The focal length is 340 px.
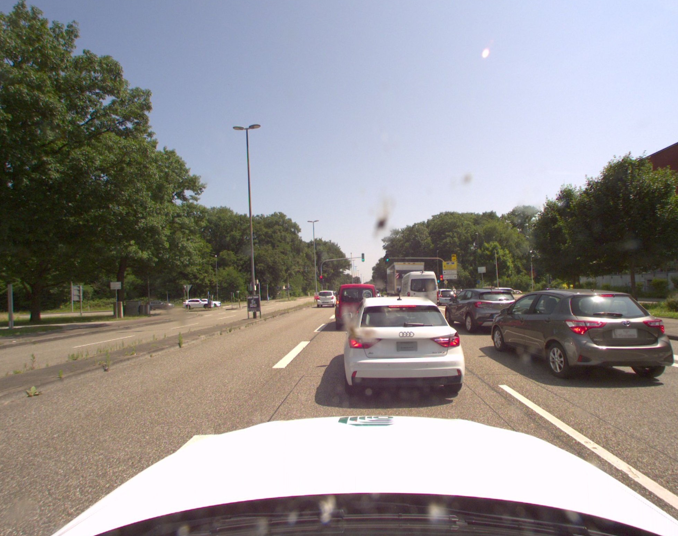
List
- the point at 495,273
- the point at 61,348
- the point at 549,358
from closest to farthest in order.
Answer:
the point at 549,358 < the point at 61,348 < the point at 495,273

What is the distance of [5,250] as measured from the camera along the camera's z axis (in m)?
17.4

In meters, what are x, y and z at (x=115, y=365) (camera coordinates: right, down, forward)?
(-4.52, 1.98, 7.09)

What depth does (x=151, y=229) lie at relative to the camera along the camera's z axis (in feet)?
69.1

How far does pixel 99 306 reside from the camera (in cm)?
7089

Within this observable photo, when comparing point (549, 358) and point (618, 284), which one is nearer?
point (549, 358)

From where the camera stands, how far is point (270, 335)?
11.7 m

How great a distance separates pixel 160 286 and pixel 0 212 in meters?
63.0

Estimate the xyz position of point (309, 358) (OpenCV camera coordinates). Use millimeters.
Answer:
(-638, 2030, 7572)

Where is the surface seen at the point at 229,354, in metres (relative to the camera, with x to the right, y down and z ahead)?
(-2.67, 2.11, 8.38)

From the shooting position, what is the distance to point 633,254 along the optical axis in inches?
692

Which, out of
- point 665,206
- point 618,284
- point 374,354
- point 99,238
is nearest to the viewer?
point 374,354

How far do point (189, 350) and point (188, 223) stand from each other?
31083 millimetres

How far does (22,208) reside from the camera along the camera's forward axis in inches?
699

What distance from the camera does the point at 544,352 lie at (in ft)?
19.2

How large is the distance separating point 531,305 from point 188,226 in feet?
122

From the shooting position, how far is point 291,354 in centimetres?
821

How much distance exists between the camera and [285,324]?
15875mm

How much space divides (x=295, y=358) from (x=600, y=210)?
1829 cm

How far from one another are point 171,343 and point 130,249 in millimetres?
23482

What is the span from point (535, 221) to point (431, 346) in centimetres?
2477

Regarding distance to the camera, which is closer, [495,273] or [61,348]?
[61,348]

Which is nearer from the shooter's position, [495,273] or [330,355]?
[330,355]
